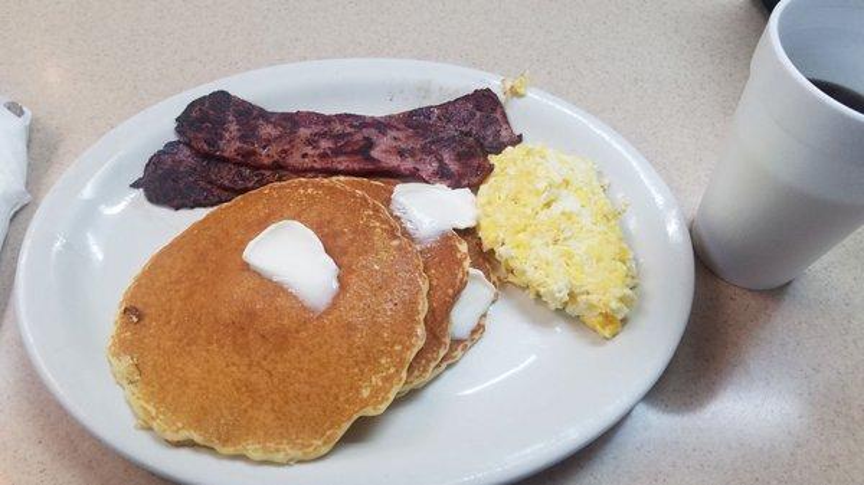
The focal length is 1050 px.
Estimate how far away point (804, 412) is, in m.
0.46
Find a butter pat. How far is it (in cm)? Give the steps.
Position in the image: (295, 262)
Endpoints: (261, 233), (333, 295)
Size in pixels = √((333 − 261)² + (295 − 233)²) = 95 px
Physical size ≈ 4.0 cm
Distance = focal length × physical size / size in pixels = 1050 × 4.0 / 95 = 44.2 cm
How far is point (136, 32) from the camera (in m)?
0.63
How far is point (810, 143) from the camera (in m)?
0.41
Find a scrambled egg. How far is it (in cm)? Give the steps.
Position in the image: (558, 235)
Endpoints: (501, 153), (619, 330)
Size in pixels = √((619 − 501)² + (330 − 153)²) = 213 px
Physical size ≈ 9.8 cm
Distance = focal length × physical size / size in pixels = 1050 × 9.8 / 213 = 48.3 cm
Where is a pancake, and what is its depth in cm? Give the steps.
Position in the image: (267, 334)
Endpoints: (126, 389), (419, 265)
Size in pixels = √((419 − 126)² + (389 − 265)²) = 318 px
Physical size ≈ 13.2 cm
Distance = focal length × physical size / size in pixels = 1050 × 13.2 / 318 = 43.6 cm
